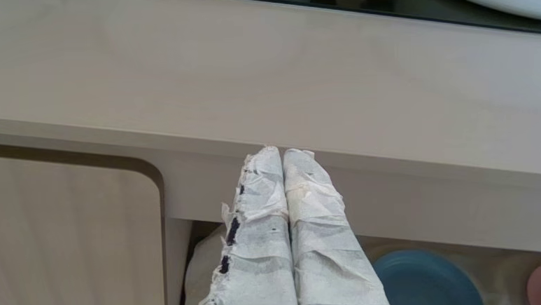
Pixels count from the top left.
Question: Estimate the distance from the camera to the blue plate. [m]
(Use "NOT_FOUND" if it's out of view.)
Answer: 0.769m

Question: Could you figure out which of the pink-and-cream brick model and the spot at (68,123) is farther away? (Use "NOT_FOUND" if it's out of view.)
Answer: NOT_FOUND

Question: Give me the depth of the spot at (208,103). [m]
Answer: 0.381m

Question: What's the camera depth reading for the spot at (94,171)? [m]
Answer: 0.351m

